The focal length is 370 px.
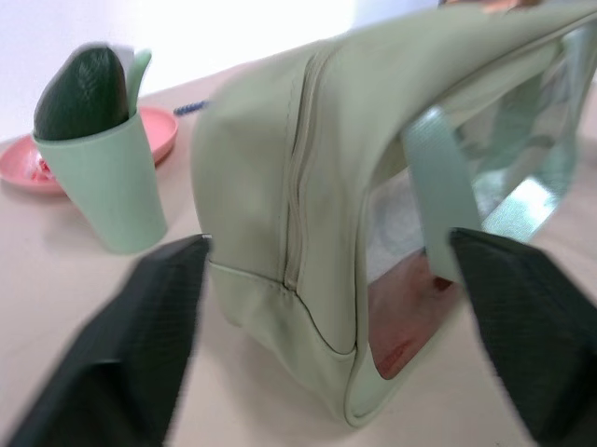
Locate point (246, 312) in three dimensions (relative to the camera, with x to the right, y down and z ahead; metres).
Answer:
(-0.023, 0.040, 0.167)

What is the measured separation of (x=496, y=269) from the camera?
0.258 ft

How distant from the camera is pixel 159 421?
0.224 feet

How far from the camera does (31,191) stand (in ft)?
1.227

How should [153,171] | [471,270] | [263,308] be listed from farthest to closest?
1. [153,171]
2. [263,308]
3. [471,270]

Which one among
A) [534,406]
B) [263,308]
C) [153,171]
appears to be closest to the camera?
[534,406]

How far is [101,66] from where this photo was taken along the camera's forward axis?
231mm

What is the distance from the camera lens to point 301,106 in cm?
11.8

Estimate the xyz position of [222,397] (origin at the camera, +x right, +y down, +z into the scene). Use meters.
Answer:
(-0.040, 0.092, 0.194)

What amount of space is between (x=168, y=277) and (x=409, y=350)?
17.1 cm

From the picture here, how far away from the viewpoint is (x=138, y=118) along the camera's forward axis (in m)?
0.262

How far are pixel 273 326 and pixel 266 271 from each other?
28 millimetres

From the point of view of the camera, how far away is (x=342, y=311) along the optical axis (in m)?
0.131

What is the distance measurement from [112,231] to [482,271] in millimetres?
272

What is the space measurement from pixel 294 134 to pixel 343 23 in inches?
32.85

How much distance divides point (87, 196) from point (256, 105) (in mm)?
191

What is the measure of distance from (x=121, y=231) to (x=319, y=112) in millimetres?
225

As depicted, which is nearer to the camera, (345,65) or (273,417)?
(345,65)

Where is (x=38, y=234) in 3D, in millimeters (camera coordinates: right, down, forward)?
(-233, 8, 326)

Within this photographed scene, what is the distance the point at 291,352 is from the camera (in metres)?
0.162

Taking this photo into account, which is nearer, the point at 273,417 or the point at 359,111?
the point at 359,111

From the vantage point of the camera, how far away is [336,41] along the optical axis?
125 mm

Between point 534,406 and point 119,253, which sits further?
point 119,253
